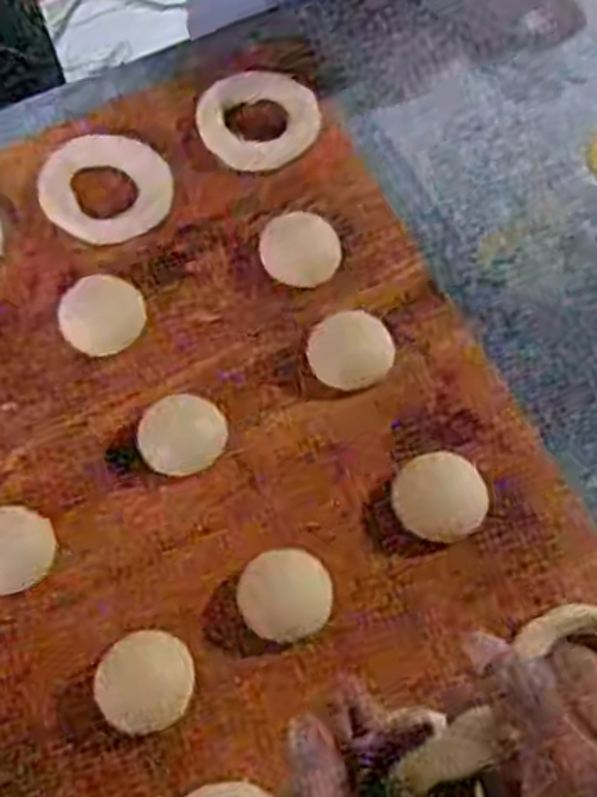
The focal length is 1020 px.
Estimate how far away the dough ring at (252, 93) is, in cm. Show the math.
Edges: (195, 121), (322, 121)
Actual size ~ 8.0 cm
Size in pixels = 322 - 195 = 127 px
Distance from the camera = focal length * actual size / size in pixels = 1020 * 8.0 / 127 = 64.3 cm
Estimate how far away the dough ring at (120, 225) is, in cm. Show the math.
Edges: (36, 188), (173, 188)
Actual size ~ 8.4 cm
Size in pixels = 173 - 36 = 137 px
Distance from the camera = focal length * actual size / size in pixels = 1020 * 8.4 / 137 = 62.5 cm
